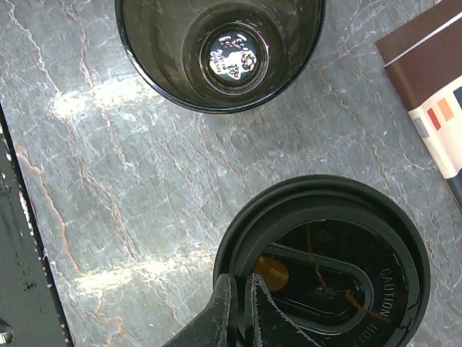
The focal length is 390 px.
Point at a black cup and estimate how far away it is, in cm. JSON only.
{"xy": [337, 253], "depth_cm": 14.8}
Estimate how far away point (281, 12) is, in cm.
23.4
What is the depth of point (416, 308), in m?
0.150
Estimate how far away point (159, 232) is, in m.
0.278
